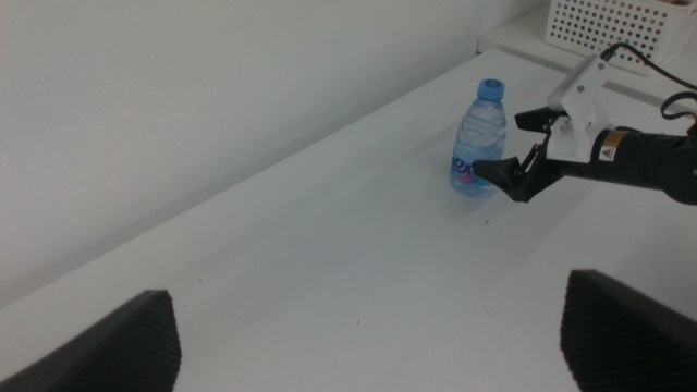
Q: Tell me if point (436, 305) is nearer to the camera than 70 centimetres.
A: Yes.
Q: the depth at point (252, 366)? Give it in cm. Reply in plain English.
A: Roughly 51.0 centimetres from the viewpoint.
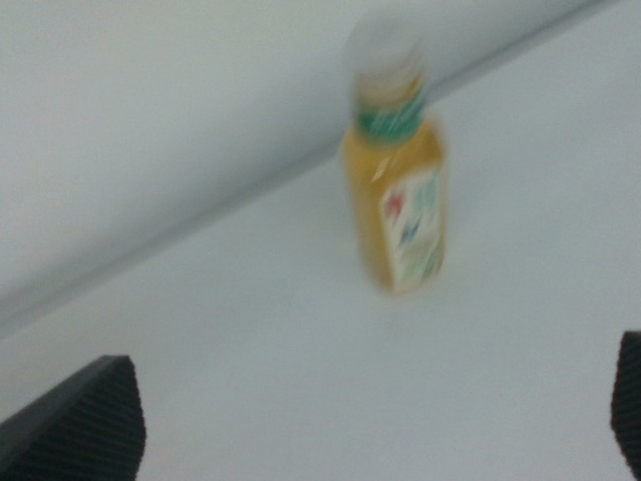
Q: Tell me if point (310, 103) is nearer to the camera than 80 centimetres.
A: Yes.
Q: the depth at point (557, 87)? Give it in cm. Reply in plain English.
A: Roughly 58.0 centimetres from the viewpoint.
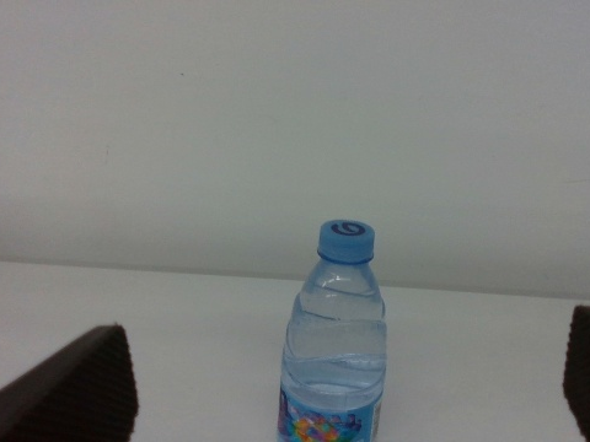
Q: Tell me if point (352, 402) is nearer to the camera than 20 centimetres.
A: No.
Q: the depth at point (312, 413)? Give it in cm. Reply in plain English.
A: Roughly 36.1 centimetres from the viewpoint.
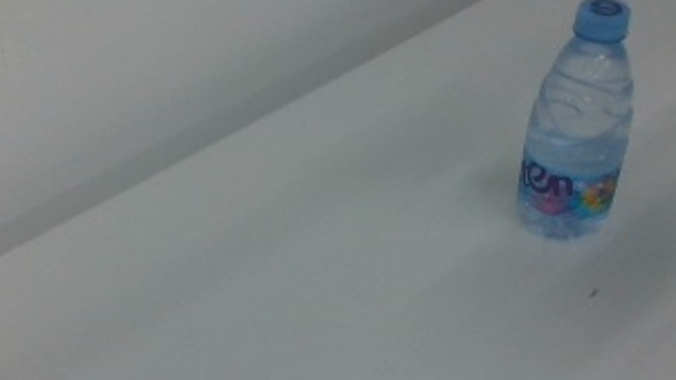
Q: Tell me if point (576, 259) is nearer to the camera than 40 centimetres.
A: No.
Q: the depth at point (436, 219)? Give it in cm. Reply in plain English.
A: Roughly 70.8 centimetres from the viewpoint.
